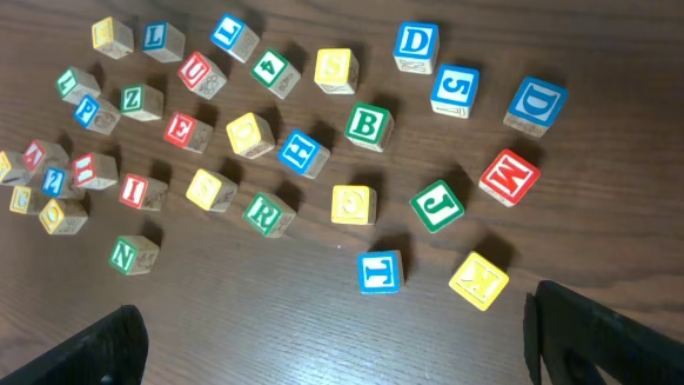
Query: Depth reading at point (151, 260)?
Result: 38.9 cm
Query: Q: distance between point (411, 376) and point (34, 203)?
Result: 44.7 cm
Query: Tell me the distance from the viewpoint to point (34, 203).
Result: 42.2 cm
